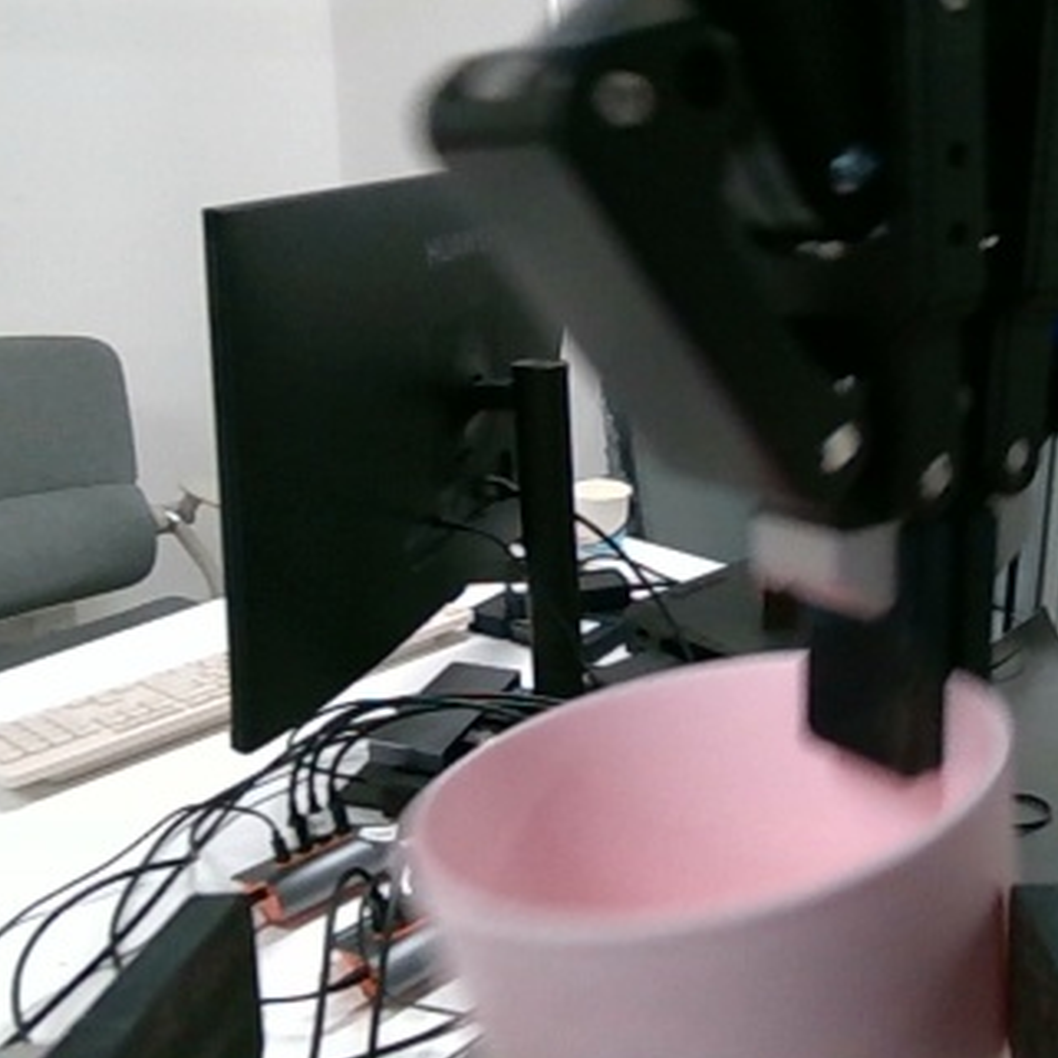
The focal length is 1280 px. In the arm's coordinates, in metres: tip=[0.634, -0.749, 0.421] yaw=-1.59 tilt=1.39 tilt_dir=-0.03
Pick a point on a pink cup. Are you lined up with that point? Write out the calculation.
Pink cup: at (723, 934)
Where the gripper would land if lowered vertically: (636, 967)
Error right in the image ≈ 0.011 m
Error up in the image ≈ -0.033 m, after correcting for the viewing angle (in raw pixels, the point is above the landing spot)
Image right, in the arm's axes = (cos(yaw), sin(yaw)) = (cos(-1.59), sin(-1.59)) = (-0.019, -1.000)
Image up, in the arm's axes = (-sin(yaw), cos(yaw)) = (1.000, -0.019)
Move = error right × image right + error up × image up = 0.011 × (-0.019, -1.000) + (-0.033) × (1.000, -0.019) = (-0.033, -0.010) m
New position = tip + move = (0.634, -0.749) + (-0.033, -0.010) = (0.601, -0.759) m
Distance to move = √((-0.033)² + (-0.010)²) = 0.034 m
Lined up (within 0.02 m)? 0.034 ≥ 0.02, so no
